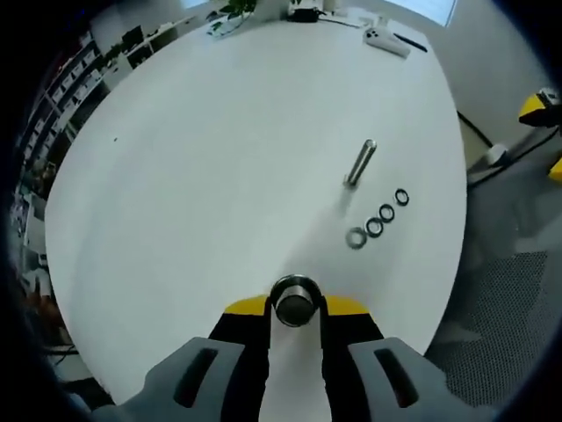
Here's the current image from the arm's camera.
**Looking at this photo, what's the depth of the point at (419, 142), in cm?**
19 cm

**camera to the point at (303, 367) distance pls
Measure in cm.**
12 cm

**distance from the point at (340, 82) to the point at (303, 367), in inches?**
14 in

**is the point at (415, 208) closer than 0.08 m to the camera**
no

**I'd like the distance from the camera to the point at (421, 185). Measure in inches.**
7 in

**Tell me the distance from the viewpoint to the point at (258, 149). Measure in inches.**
7 in

